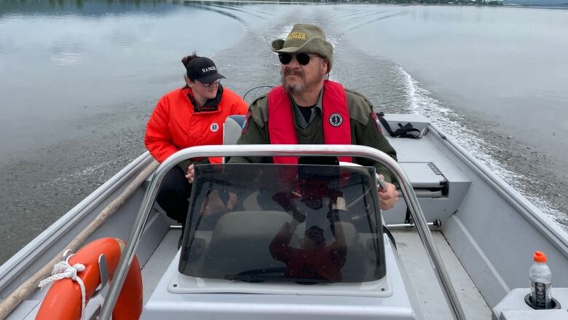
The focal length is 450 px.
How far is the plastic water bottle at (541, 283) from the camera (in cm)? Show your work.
Edges: (540, 251), (540, 308)
Physical size ≈ 16.4 cm
Size in the image = 308 - 251 = 57 px
Distance from the camera = focal length · physical size / size in the image = 450 · 16.4 / 57 = 129.5 cm
